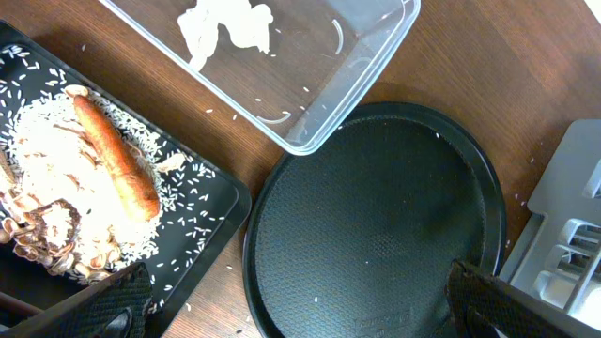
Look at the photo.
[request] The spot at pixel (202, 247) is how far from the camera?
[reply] About 0.328 m.
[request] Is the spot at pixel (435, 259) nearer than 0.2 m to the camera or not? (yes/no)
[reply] No.
